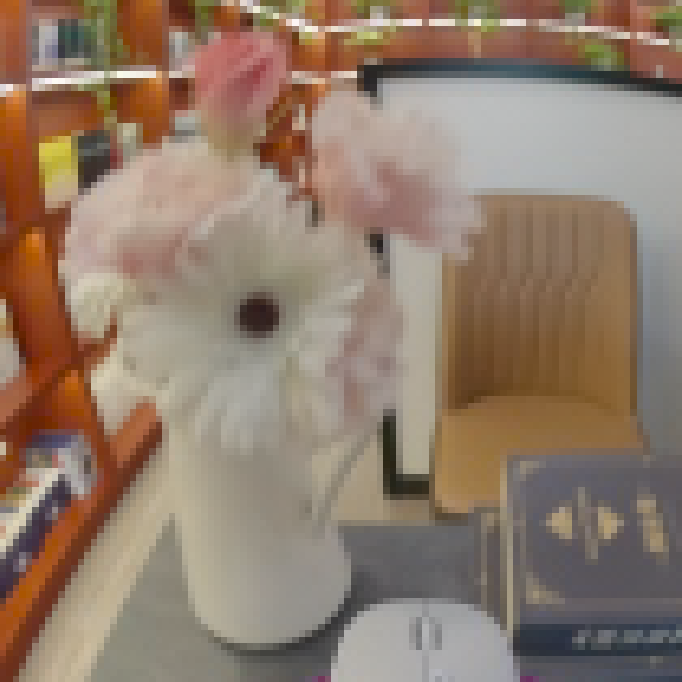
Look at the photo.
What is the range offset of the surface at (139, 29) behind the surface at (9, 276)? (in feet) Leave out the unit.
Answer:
1.4
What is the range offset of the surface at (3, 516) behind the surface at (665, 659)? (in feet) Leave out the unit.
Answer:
3.8
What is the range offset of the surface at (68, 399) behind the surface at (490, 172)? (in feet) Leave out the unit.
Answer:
1.5
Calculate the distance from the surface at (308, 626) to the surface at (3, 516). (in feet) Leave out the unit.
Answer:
4.9
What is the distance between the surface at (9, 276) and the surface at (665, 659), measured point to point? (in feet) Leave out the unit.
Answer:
5.7
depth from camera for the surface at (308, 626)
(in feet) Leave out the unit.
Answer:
1.2
